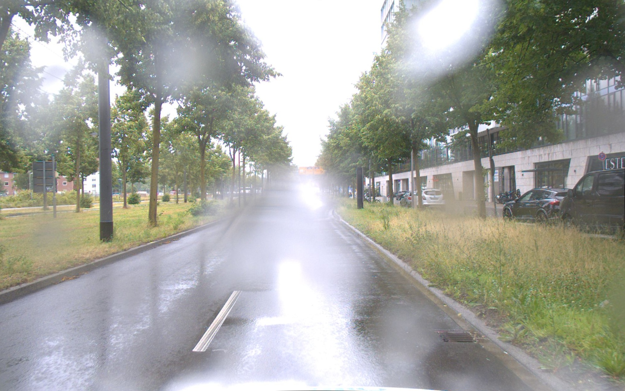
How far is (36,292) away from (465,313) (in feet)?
20.2

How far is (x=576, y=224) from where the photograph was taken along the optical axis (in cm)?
1293

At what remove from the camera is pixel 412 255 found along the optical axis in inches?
444

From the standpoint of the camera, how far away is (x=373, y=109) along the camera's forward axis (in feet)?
88.2

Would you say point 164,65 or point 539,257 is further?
point 164,65

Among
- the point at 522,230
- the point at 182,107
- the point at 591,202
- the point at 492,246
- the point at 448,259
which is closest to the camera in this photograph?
the point at 448,259

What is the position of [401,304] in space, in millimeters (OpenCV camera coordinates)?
(1164, 1483, 7297)

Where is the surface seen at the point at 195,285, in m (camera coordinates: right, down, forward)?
(-1.94, 1.41, 8.34)

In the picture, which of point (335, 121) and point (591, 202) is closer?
point (591, 202)

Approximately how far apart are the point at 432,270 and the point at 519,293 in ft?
10.2

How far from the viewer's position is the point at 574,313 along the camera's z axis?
220 inches

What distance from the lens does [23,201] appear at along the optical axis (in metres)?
71.2

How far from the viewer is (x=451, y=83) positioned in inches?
723

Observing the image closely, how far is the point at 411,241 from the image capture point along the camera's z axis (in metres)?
11.6

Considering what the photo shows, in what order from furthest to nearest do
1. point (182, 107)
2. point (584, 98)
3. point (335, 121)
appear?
point (335, 121) → point (182, 107) → point (584, 98)

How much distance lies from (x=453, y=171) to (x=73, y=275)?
63.6 m

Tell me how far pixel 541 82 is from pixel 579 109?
7.24 ft

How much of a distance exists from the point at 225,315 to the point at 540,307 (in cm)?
361

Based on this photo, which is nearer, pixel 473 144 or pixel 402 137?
pixel 473 144

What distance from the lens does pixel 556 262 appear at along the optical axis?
9547 mm

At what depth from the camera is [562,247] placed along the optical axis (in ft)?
37.2

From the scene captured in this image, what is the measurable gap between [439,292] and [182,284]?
4.09 meters

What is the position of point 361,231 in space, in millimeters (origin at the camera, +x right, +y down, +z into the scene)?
(1586, 1353, 19171)
